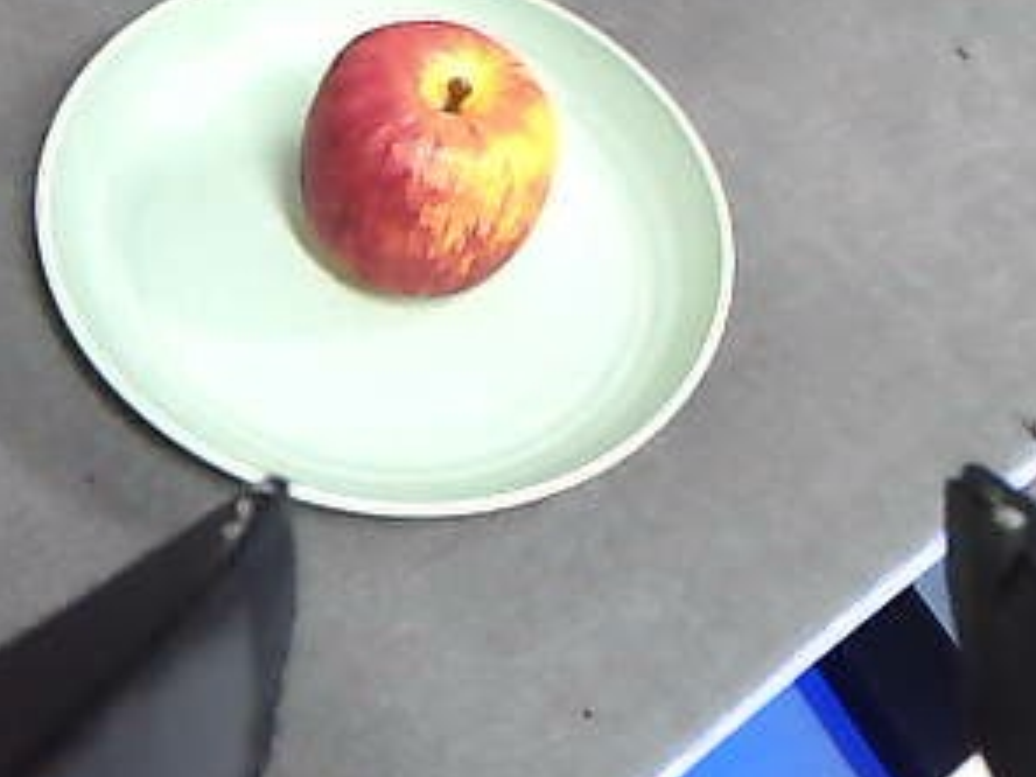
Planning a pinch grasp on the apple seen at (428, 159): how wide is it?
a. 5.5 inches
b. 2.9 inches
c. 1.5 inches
b.
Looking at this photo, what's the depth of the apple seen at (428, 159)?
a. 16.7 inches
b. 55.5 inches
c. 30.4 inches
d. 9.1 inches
a.
